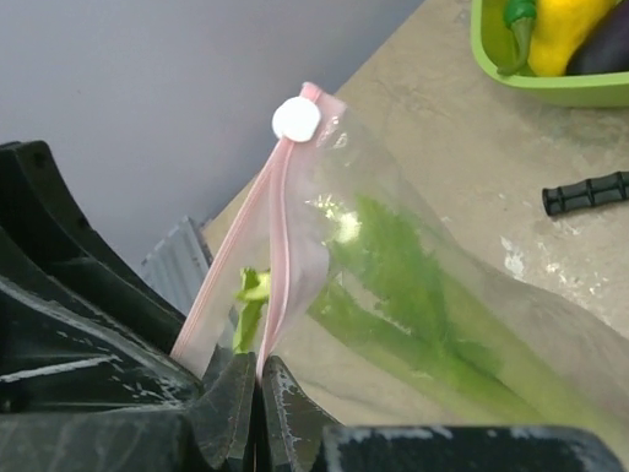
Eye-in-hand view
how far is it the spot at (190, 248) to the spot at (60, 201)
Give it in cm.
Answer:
47.5 cm
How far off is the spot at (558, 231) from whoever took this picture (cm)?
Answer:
43.3 cm
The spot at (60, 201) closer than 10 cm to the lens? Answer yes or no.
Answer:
no
